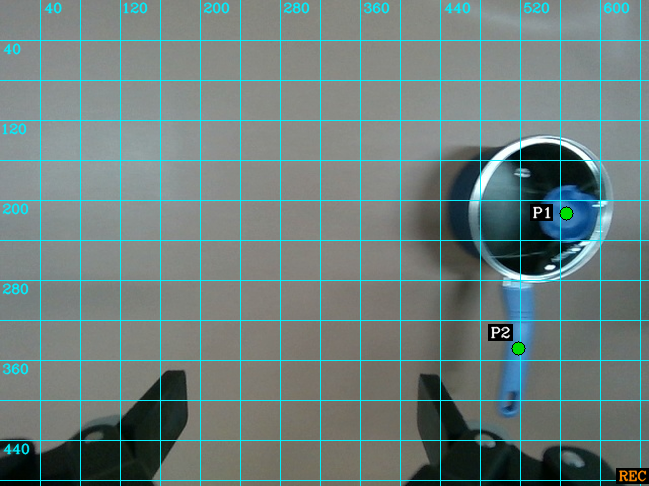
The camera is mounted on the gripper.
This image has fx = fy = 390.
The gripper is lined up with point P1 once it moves 26.6 centimetres right and 7.6 centimetres up.
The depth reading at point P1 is 41.6 centimetres.
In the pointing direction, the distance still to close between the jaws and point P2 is 30.6 centimetres.
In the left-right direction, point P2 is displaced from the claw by 24.3 centimetres right.
